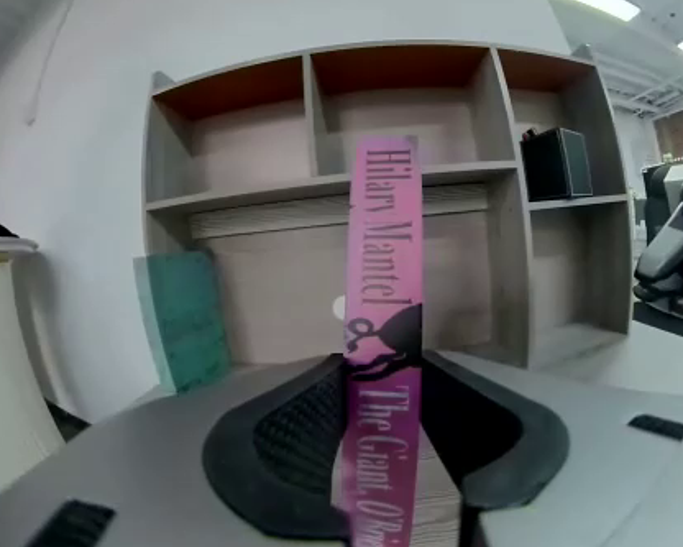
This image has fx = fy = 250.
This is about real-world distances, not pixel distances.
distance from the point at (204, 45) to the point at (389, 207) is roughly 28.4 inches
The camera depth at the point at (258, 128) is 17.7 inches.
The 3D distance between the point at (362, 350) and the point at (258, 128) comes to 20.0 inches.
